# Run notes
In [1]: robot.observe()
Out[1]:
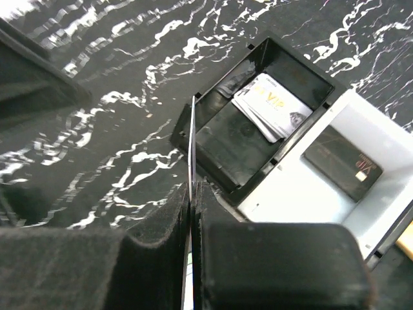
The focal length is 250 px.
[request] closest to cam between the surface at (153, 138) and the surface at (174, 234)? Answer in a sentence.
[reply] The surface at (174, 234) is nearer the lens.
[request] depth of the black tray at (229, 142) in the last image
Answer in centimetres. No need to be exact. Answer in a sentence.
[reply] The camera is 35 centimeters from the black tray at (229, 142) in the last image.
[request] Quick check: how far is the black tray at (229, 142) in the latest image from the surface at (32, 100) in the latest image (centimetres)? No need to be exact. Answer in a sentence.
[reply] It's about 24 centimeters.
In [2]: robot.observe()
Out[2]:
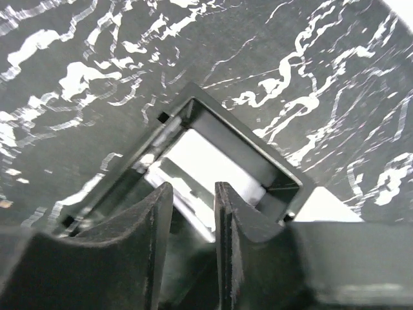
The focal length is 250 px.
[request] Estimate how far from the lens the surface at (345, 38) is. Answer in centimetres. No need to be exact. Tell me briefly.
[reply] 30 centimeters from the camera.
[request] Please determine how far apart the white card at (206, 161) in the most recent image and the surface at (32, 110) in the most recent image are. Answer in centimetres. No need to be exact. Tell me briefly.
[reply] Roughly 17 centimeters in a straight line.
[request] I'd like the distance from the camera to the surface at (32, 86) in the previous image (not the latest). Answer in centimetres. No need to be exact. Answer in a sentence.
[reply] It's about 16 centimeters away.
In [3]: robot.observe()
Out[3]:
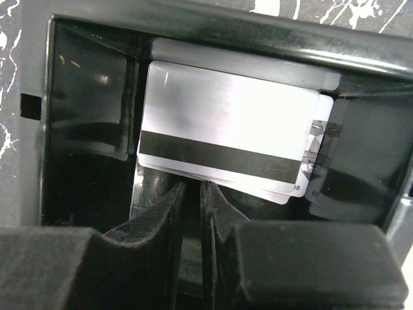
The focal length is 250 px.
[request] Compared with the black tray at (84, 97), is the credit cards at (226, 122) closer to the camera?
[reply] No.
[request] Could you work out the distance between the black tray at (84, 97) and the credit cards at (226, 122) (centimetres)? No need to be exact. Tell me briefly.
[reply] Just about 7 centimeters.
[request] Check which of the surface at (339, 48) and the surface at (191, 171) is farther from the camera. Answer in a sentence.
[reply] The surface at (191, 171) sits farther back.
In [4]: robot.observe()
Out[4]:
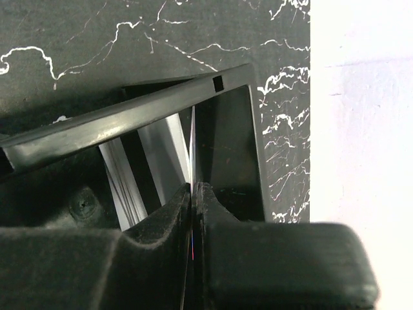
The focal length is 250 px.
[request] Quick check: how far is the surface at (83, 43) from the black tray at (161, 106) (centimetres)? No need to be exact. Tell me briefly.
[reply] 9 centimeters or so.
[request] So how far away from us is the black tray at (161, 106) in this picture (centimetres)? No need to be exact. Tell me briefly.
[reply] Depth: 10 centimeters.
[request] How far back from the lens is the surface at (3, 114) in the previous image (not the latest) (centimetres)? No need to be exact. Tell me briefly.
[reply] Somewhere near 16 centimeters.
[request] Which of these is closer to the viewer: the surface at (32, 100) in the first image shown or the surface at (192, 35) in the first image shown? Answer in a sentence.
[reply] The surface at (32, 100) in the first image shown is nearer.
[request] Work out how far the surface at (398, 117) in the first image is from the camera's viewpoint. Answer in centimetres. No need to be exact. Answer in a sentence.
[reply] The depth is 35 centimeters.
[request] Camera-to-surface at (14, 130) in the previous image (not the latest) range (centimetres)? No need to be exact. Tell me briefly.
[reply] Looks like 16 centimeters.
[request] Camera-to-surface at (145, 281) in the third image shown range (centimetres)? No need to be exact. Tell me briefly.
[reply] 6 centimeters or so.
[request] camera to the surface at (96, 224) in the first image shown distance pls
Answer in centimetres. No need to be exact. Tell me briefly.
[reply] About 34 centimeters.
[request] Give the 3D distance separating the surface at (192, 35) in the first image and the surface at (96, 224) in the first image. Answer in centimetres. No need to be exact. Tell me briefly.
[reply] 32 centimeters
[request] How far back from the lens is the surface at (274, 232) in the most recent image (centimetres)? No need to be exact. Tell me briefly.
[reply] Maybe 3 centimeters.
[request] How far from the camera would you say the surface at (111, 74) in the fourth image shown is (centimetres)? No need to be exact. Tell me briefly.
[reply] Estimated at 16 centimeters.
